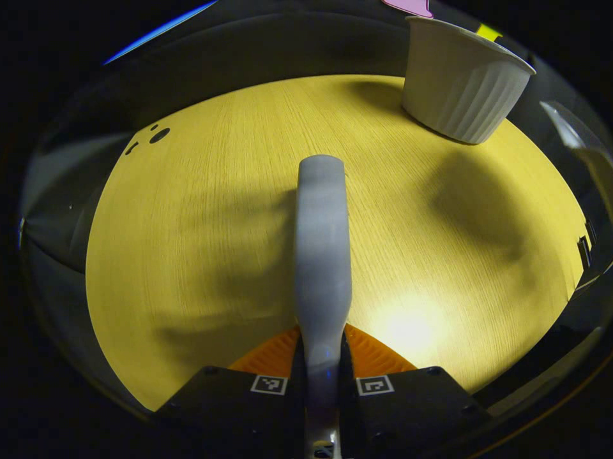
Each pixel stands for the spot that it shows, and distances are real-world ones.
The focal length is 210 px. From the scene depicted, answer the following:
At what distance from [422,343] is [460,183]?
0.23 meters

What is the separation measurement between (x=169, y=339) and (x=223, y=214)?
16.8cm

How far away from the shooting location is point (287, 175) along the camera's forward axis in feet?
0.73

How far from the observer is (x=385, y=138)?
0.25 m

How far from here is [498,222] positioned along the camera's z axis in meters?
0.18

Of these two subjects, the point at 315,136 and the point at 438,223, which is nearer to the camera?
the point at 438,223

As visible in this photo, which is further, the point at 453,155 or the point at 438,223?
the point at 453,155

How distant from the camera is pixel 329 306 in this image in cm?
10.7

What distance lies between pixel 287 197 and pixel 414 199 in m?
0.14

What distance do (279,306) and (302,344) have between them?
55 millimetres

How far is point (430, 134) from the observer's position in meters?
0.25

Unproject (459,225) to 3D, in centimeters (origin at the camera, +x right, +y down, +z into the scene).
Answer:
(16.9, -0.6, 18.1)

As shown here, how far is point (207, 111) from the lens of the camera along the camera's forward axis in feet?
1.08

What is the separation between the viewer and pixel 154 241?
0.20 metres

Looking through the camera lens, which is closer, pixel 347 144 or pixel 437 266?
pixel 437 266

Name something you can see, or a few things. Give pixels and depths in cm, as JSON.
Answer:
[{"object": "broom", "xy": [322, 254], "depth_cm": 11.5}]

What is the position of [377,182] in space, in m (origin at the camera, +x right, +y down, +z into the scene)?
(0.079, -0.060, 0.213)

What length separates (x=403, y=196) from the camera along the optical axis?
0.663ft
